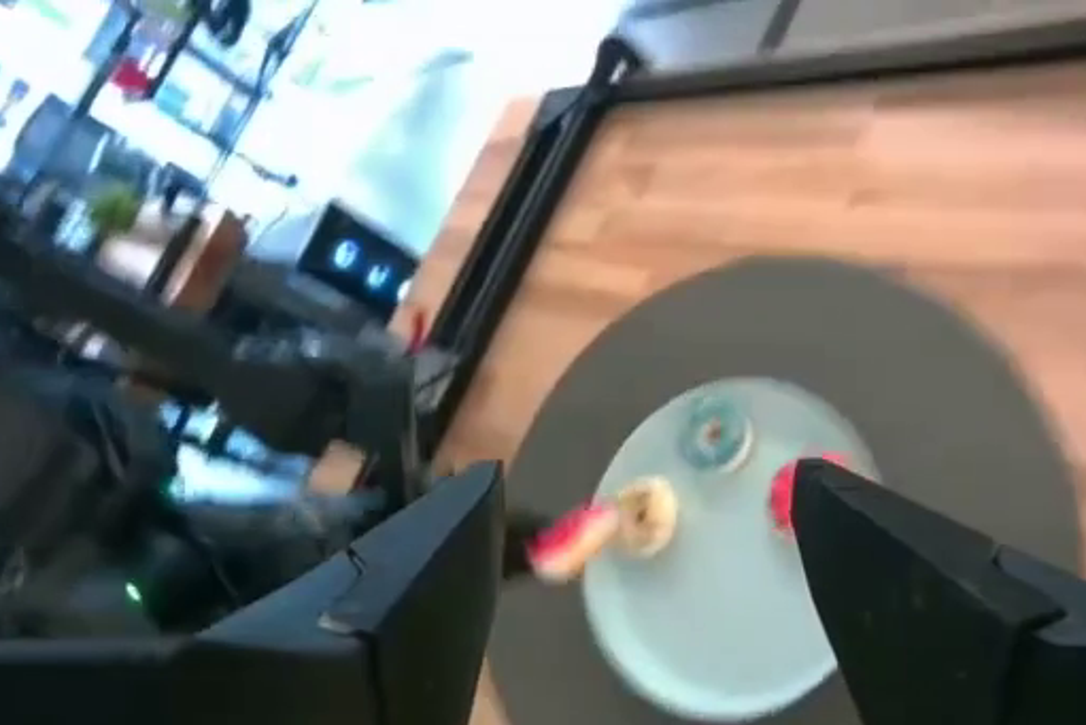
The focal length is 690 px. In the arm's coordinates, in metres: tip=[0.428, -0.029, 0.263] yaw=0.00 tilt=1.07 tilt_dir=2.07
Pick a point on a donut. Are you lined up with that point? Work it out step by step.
Donut: at (647, 500)
Spot straight below the gripper: (1053, 665)
Error right in the image ≈ -0.187 m
Error up in the image ≈ 0.109 m
Image right, in the arm's axes = (cos(yaw), sin(yaw)) = (cos(0.00), sin(0.00)) = (1.000, 0.000)
Image up, in the arm's axes = (-sin(yaw), cos(yaw)) = (0.000, 1.000)
Move = error right × image right + error up × image up = -0.187 × (1.000, 0.000) + 0.109 × (0.000, 1.000) = (-0.187, 0.109) m
Target = tip + move = (0.428, -0.029) + (-0.187, 0.109) = (0.241, 0.080) m
Length of the move = √((-0.187)² + 0.109²) = 0.216 m
Lined up (within 0.02 m)? 0.216 ≥ 0.02, so no
